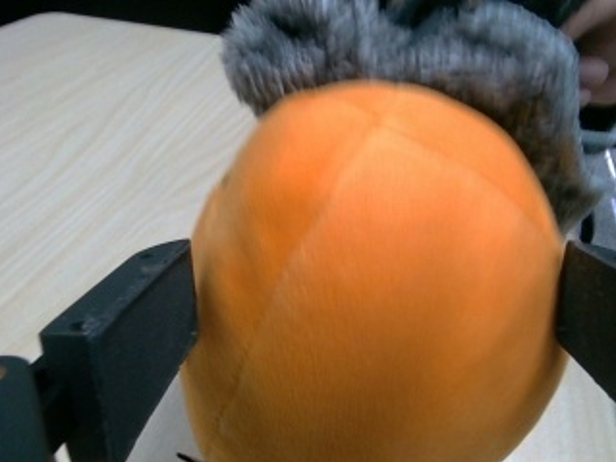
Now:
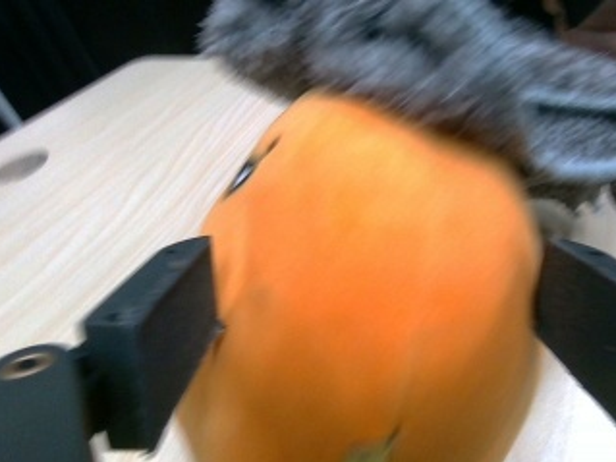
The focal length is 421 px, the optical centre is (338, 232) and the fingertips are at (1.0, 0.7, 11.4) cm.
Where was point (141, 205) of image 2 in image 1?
[73, 161]
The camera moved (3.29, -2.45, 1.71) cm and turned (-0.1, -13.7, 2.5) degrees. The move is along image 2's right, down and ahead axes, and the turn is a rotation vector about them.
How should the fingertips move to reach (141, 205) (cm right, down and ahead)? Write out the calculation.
In image 1: (73, 161)
Lens distortion: small
Corrected for the turn = (73, 161) rotated by (0.1, 13.7, -2.5) degrees = (195, 176)
Parallax in x = 195 − 141 = 54 px
Pixels from centre = 195 − 338 = -143 px
Depth = (focal length × move right − pixels from centre × move ahead) / parallax = (421 × 3.29 − (-143) × 1.71) / 54 = (1385.09 − (-244.53)) / 54 = 1629.62 / 54 = 30.2 cm
Right of the camera = (x − centre x) × depth / focal length = (141 − 338) × 30.2 / 421 = -14.1 cm
Down from the camera = (y − centre y) × depth / focal length = (205 − 232) × 30.2 / 421 = -1.9 cm
From the fingertips = (right, down, depth) − fingertips = (-14.1, -1.9, 30.2) − (1.0, 0.7, 11.4) = (-15.1, -2.6, 18.8) cm
Would the fingertips close on that exact spot? no
